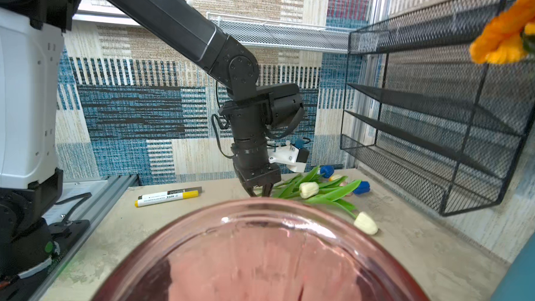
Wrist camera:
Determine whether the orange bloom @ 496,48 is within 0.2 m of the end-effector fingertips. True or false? False.
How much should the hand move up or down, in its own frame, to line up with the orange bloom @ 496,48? Up: 0.086 m.
